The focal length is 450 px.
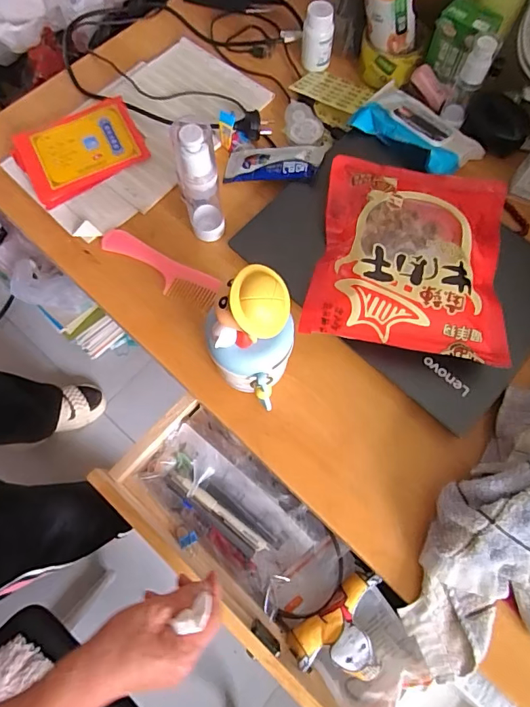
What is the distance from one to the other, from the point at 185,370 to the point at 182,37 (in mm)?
523

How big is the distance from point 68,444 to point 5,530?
70.8 centimetres

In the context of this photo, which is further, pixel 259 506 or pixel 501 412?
pixel 259 506

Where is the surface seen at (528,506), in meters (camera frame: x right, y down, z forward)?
(0.230, 0.133, 0.389)

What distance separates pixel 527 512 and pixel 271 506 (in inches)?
10.47

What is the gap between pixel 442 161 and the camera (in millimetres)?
554

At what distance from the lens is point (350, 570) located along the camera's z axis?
1.643 feet

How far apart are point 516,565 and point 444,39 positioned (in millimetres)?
603

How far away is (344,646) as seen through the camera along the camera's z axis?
455 millimetres

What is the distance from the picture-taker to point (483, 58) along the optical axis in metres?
0.514

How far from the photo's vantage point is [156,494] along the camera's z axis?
55.2 cm

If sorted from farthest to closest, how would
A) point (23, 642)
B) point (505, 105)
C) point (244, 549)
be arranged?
point (23, 642) > point (505, 105) > point (244, 549)

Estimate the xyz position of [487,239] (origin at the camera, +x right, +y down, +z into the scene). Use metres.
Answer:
(0.259, -0.133, 0.519)

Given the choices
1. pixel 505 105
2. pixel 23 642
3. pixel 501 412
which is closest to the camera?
pixel 501 412

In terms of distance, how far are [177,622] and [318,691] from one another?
0.655 ft

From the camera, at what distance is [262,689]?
3.435 feet

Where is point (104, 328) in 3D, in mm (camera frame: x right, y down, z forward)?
(-443, -68, 1227)

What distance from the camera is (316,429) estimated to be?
478 millimetres

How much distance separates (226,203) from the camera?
23.06 inches

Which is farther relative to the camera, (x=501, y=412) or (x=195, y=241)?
(x=195, y=241)

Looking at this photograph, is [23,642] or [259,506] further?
[23,642]

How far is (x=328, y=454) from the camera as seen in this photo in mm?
469

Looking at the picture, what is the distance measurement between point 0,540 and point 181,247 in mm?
455
